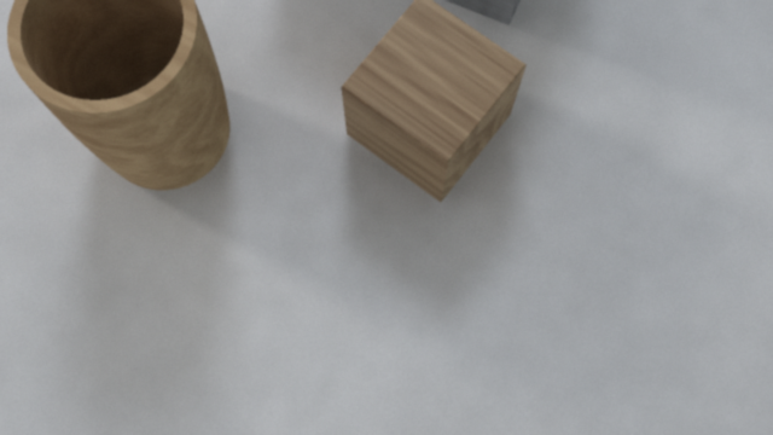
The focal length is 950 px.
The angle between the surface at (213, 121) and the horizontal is 87 deg.
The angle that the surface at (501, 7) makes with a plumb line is 0 deg.
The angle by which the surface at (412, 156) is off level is 90 deg.
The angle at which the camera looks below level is 74 deg.
